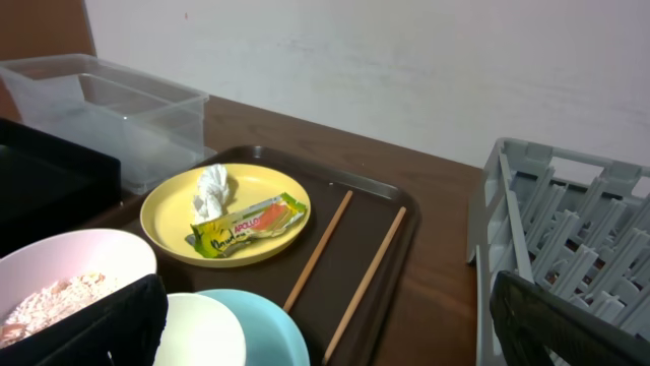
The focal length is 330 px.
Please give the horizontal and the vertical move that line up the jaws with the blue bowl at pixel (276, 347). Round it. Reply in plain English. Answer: The sideways and vertical offset from the gripper's axis to the blue bowl is 3 cm to the left and 11 cm down.
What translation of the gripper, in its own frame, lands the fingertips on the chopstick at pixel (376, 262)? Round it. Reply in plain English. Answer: The hand-frame displacement from the fingertips to the chopstick at pixel (376, 262) is 5 cm to the right, 15 cm down and 20 cm forward.
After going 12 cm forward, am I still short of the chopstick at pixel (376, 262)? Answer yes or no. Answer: yes
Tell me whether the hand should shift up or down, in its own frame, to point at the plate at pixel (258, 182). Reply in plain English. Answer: For pointing at the plate at pixel (258, 182), the required vertical shift in the tool frame is down.
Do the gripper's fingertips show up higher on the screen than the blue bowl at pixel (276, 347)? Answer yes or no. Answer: Yes.
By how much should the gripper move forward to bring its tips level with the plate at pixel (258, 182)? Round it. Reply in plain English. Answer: The plate at pixel (258, 182) lies ahead of the gripper tips, along the gripper axis, by 33 cm.
